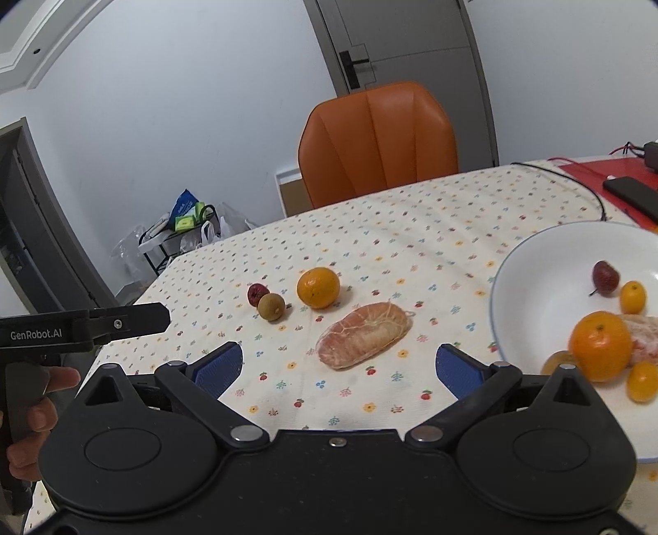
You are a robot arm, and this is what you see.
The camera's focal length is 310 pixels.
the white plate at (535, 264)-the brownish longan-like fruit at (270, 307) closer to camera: The white plate.
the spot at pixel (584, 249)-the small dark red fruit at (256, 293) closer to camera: The spot at pixel (584, 249).
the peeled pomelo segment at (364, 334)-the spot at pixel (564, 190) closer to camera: The peeled pomelo segment at (364, 334).
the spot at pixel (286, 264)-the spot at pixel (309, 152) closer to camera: The spot at pixel (286, 264).
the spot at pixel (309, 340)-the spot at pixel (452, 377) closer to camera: The spot at pixel (452, 377).
